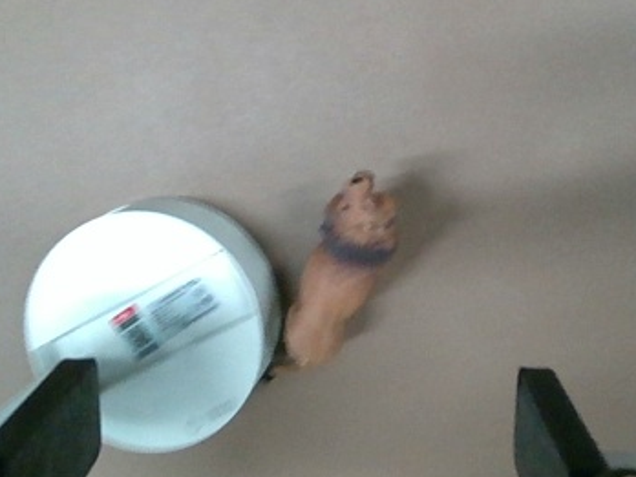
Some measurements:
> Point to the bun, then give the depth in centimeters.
not visible
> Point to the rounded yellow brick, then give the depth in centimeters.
no rounded yellow brick in this image
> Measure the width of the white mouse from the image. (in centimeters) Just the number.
not visible
> the lion statue how wide
(in centimeters) Just the number.
3.1
